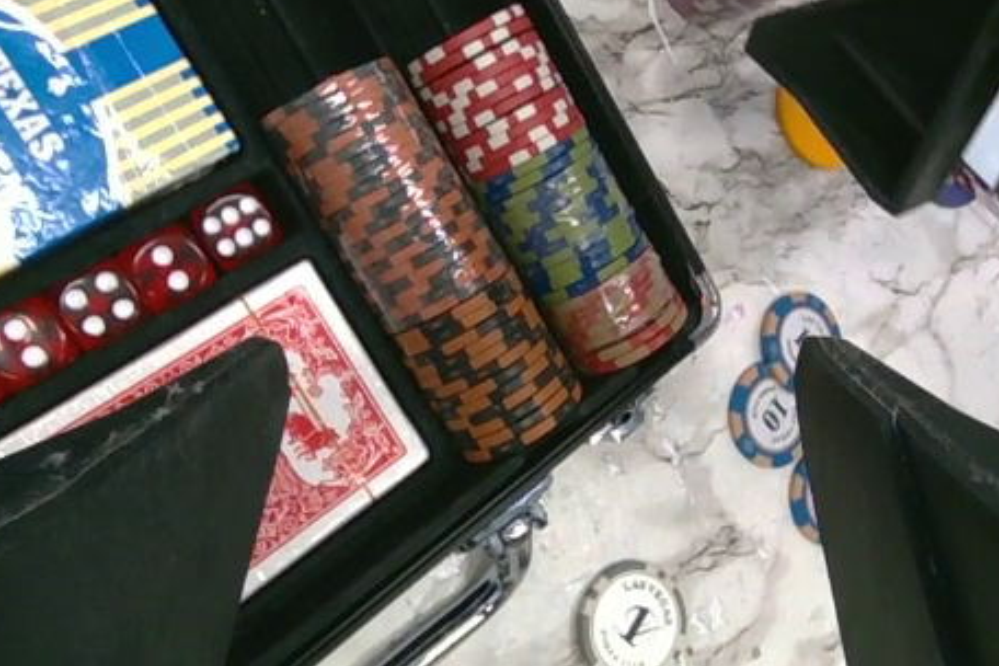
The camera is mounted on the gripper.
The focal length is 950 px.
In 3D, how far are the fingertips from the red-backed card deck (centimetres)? The gap is 12.4 centimetres.
